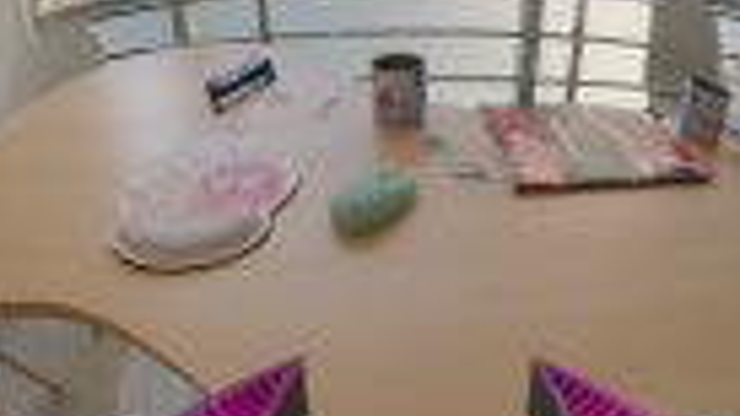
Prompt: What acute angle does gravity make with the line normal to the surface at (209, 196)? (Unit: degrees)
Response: 3 deg

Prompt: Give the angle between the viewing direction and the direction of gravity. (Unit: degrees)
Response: 53 deg

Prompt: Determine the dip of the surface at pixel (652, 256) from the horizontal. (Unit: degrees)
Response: 0 deg

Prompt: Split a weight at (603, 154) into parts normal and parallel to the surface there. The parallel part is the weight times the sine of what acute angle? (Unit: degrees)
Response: 3 deg

